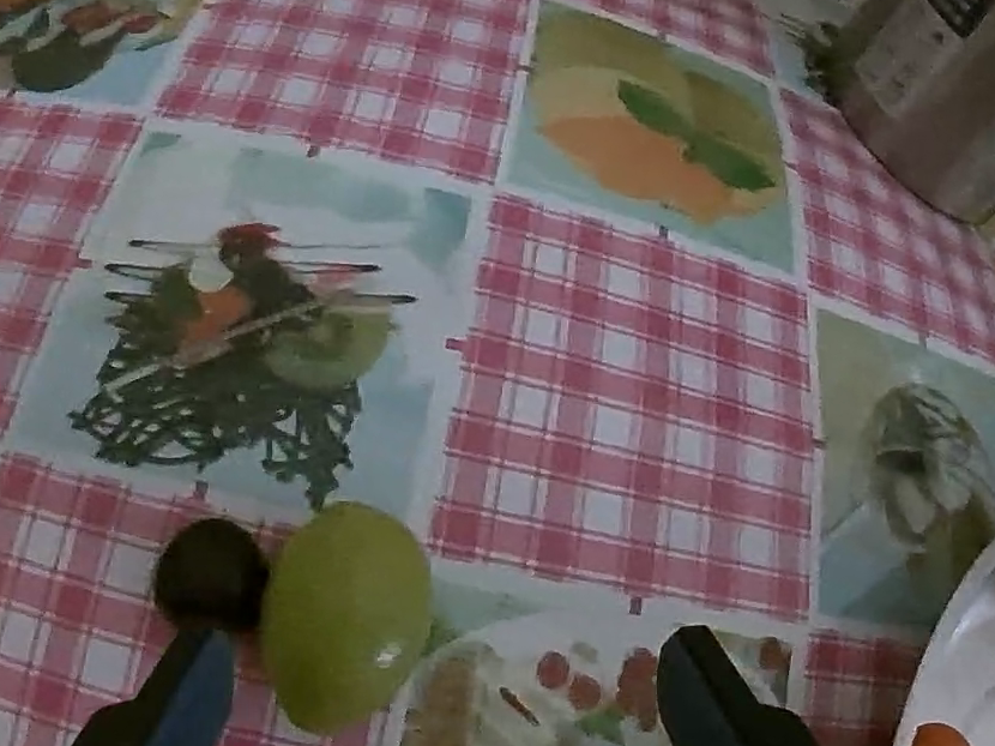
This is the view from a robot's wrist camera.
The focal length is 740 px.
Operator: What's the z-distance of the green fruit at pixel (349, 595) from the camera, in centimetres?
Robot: 16 centimetres
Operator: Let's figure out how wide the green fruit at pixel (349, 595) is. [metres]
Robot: 0.04 metres
